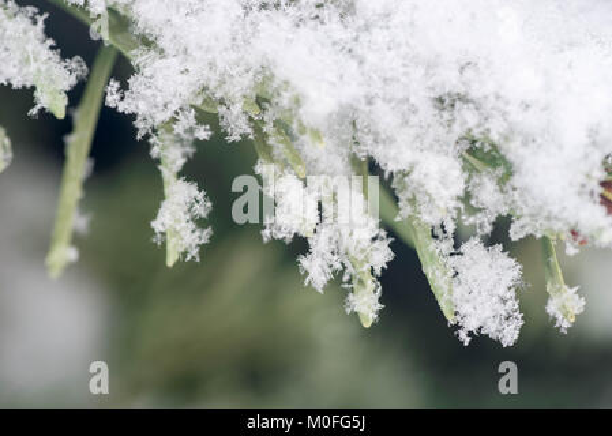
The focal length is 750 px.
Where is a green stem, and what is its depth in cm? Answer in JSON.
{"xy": [77, 161], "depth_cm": 5.1}
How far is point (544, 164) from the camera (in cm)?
5.5
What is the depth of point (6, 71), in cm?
5.5
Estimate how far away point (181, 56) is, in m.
0.06
